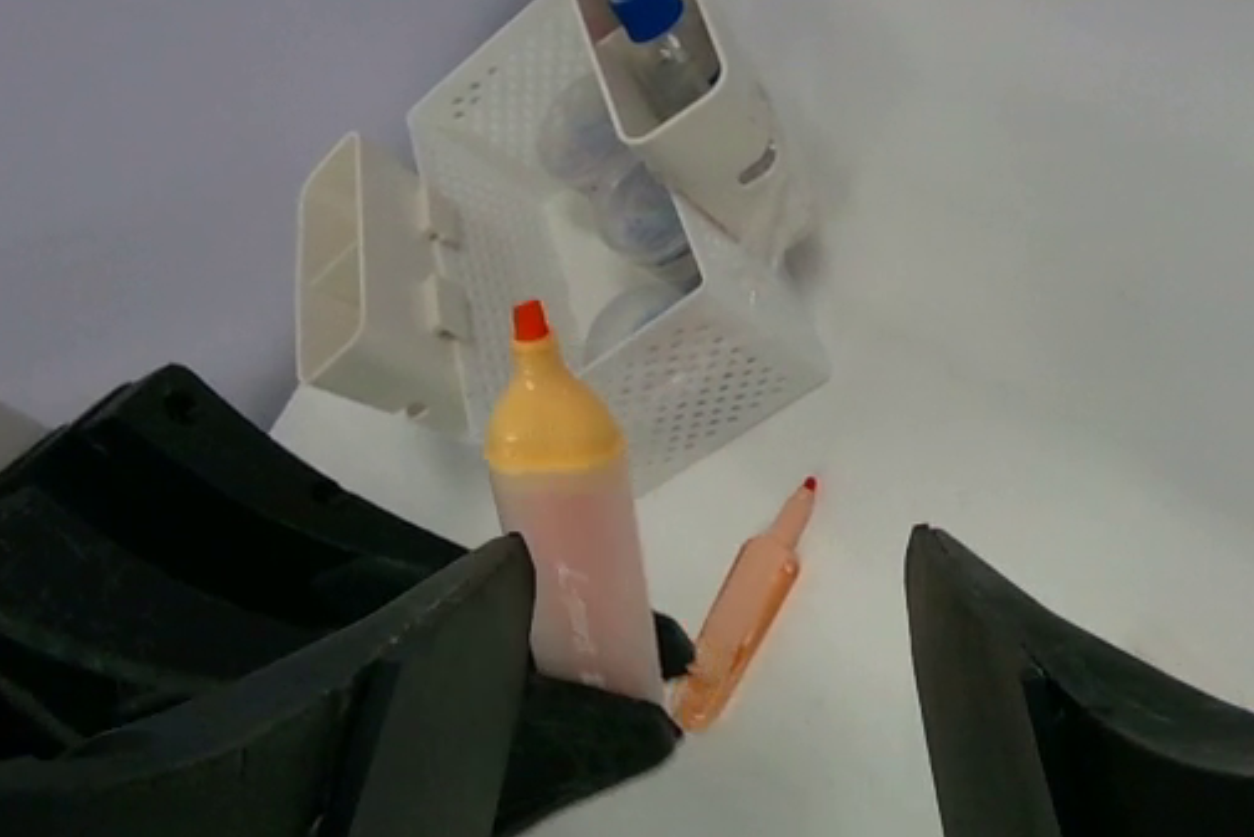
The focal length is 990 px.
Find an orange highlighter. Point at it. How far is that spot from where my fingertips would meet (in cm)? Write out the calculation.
Where the fingertips would meet: at (718, 554), depth ≈ 14.9 cm
Orange highlighter: at (761, 579), depth ≈ 40.5 cm
Forward = object depth - fingertip depth = 40.5 - 14.9 = 25.6 cm
Right of the fingertips ≈ 0.9 cm
Down from the fingertips ≈ 4.4 cm
Distance = sqrt(forward^2 + right^2 + down^2) = sqrt(25.6^2 + 0.9^2 + 4.4^2) = 26.0 cm
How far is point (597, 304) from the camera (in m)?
0.51
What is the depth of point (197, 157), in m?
0.56
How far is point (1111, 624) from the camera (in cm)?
33.9
